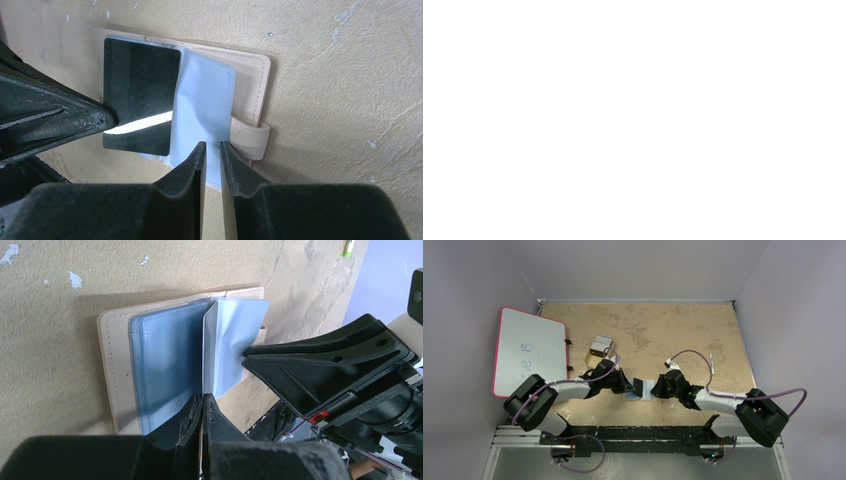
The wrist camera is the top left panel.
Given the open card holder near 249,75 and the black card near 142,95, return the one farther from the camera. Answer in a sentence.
It would be the black card.
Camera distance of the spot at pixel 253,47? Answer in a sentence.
The spot at pixel 253,47 sits about 13.1 centimetres away.
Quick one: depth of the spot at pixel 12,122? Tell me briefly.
14.1 centimetres from the camera.
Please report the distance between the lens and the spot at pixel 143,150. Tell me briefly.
Estimated at 19.0 centimetres.
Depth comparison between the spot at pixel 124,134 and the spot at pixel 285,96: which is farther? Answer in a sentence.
The spot at pixel 124,134, it's more distant.
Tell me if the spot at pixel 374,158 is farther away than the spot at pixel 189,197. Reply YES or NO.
YES.
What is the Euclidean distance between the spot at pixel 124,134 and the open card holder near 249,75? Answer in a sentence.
I'd say 12.0 centimetres.
